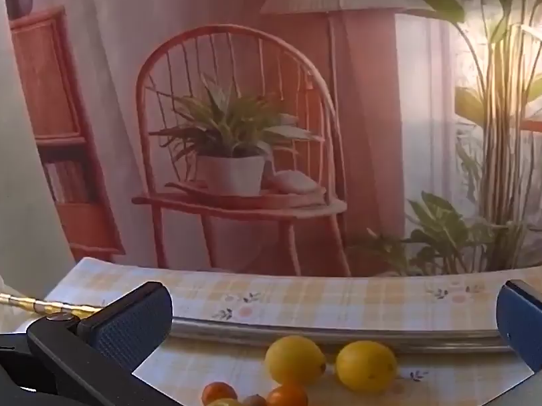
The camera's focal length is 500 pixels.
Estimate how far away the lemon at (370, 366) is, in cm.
48.4
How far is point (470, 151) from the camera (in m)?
0.841
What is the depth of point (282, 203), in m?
0.964
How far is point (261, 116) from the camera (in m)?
0.898
